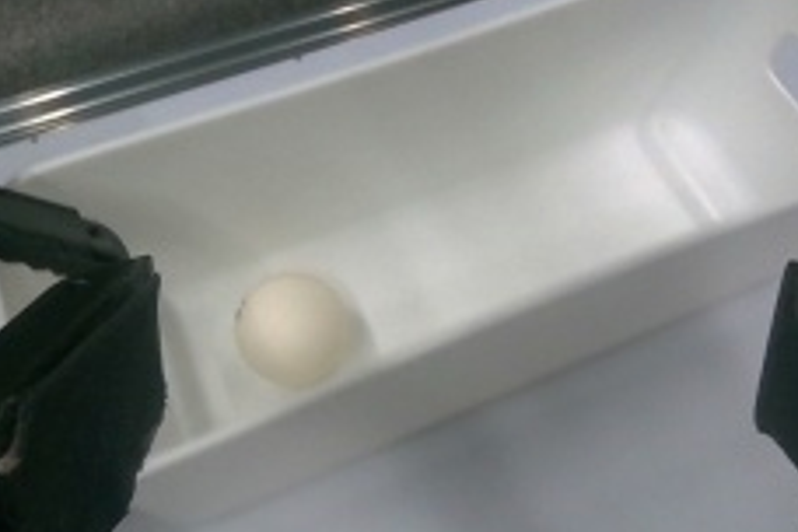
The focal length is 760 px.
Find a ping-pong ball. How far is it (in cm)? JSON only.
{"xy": [295, 316], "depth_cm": 27.8}
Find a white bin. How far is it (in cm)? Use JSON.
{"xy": [547, 176], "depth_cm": 32.7}
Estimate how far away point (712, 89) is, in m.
0.313
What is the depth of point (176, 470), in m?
0.190
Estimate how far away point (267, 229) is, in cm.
28.9
